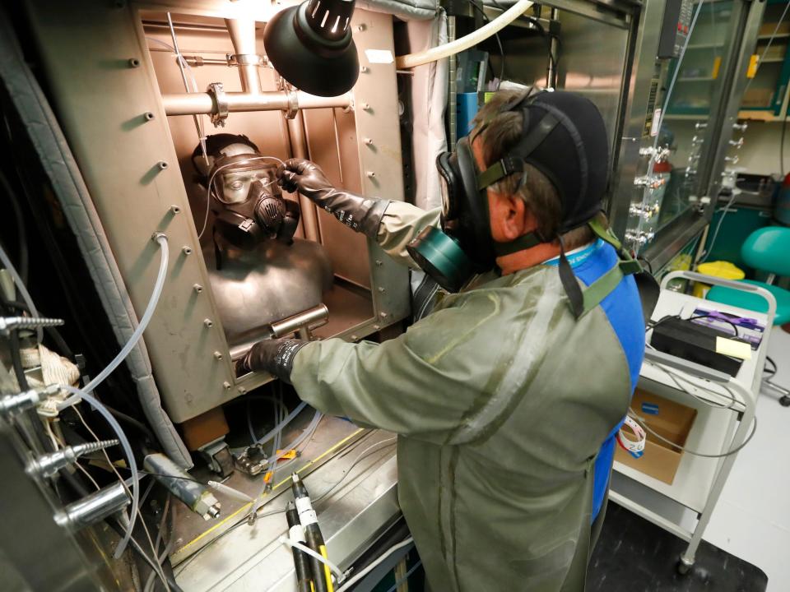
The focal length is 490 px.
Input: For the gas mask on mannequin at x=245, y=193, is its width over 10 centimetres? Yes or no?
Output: yes
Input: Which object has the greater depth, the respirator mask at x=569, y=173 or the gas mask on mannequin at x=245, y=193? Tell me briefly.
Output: I think the gas mask on mannequin.
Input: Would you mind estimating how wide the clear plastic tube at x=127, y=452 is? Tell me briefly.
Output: About 1.1 centimetres across.
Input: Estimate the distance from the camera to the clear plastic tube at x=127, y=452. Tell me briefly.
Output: 78.8 centimetres or so.
